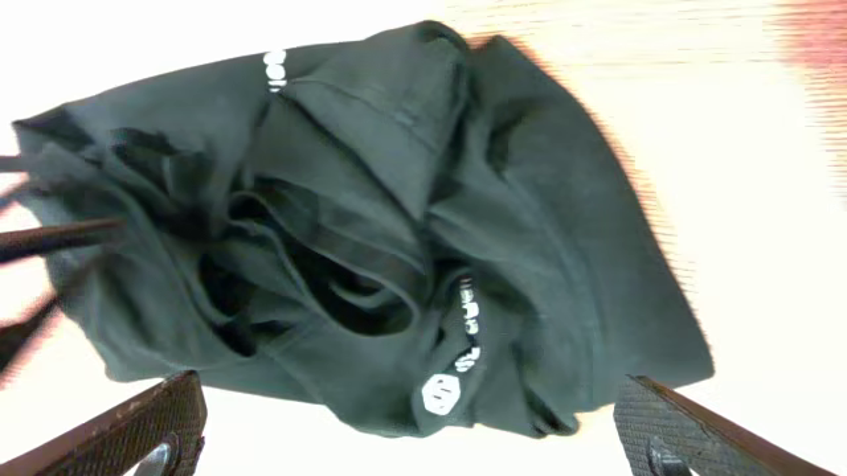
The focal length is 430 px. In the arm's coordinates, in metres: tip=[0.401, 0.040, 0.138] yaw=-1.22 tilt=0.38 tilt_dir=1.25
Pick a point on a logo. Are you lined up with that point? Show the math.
Logo: pixel (274, 58)
Where the gripper would land: (489, 272)
Offset right in the image ≈ -0.135 m
Offset up in the image ≈ 0.106 m
Image right, in the arm's axes = (cos(yaw), sin(yaw)) = (cos(-1.22), sin(-1.22)) = (0.344, -0.939)
Image up, in the arm's axes = (-sin(yaw), cos(yaw)) = (0.939, 0.344)
Move = offset right * image right + offset up * image up = -0.135 * (0.344, -0.939) + 0.106 * (0.939, 0.344) = (0.053, 0.163) m
Goal = tip + move = (0.401, 0.040) + (0.053, 0.163) = (0.454, 0.203) m
Distance to move = sqrt(0.053^2 + 0.163^2) = 0.171 m
Lined up (within 0.02 m)? 0.171 >= 0.02, so no
